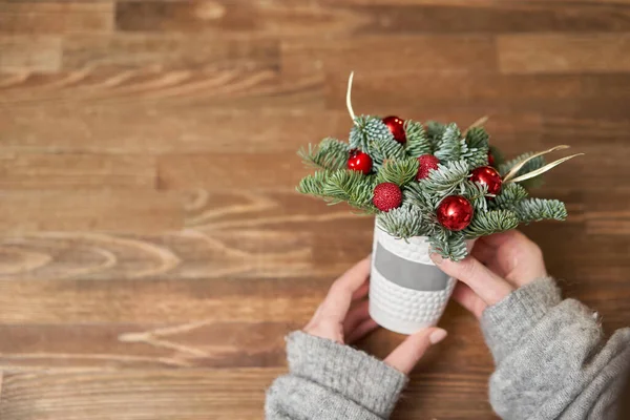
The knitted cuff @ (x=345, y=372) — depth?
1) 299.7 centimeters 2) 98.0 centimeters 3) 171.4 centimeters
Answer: 2
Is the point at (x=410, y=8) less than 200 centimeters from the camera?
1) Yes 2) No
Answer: 1
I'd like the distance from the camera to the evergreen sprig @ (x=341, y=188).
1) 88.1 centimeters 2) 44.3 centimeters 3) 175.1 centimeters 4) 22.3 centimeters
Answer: 1
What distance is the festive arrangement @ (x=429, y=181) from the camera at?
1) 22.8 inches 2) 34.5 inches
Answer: 2
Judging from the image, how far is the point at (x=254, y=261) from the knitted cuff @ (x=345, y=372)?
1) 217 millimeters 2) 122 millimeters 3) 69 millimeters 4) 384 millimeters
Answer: 1
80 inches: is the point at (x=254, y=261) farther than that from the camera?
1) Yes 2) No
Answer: 2
